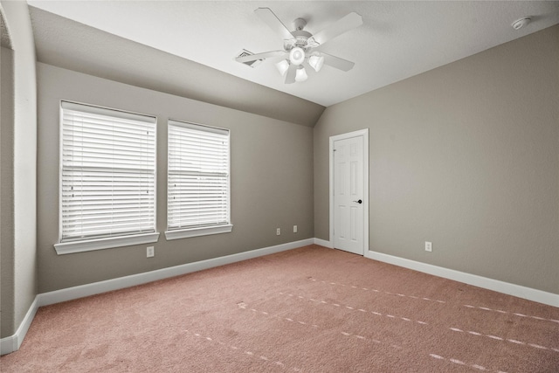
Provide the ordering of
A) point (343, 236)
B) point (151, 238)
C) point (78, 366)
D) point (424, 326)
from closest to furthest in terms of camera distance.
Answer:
1. point (78, 366)
2. point (424, 326)
3. point (151, 238)
4. point (343, 236)

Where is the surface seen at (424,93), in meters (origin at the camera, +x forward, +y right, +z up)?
(3.50, 2.02, 1.29)

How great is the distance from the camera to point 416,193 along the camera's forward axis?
142 inches

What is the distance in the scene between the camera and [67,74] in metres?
2.70

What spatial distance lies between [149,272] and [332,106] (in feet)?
13.4

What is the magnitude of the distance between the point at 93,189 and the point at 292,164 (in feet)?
10.2

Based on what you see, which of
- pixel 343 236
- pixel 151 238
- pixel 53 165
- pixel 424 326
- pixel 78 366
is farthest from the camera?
pixel 343 236

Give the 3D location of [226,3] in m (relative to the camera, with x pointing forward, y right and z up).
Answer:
(2.16, -0.45, 1.57)

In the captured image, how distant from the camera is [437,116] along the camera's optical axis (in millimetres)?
3393

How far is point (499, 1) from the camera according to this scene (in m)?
2.15

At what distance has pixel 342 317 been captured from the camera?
231cm

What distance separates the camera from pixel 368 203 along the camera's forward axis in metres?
4.21

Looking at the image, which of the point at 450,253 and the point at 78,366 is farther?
the point at 450,253

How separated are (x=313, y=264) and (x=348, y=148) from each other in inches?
83.4

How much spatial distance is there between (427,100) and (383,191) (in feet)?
4.69

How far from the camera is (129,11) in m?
2.24

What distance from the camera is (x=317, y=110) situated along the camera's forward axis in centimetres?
486

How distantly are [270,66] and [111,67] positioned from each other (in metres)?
1.84

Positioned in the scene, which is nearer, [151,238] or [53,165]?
[53,165]

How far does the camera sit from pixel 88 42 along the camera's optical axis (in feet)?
8.32

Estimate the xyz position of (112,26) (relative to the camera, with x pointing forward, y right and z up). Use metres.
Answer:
(2.44, -1.62, 1.55)

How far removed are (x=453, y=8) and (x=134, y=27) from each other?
297cm

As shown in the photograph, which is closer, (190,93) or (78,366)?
(78,366)
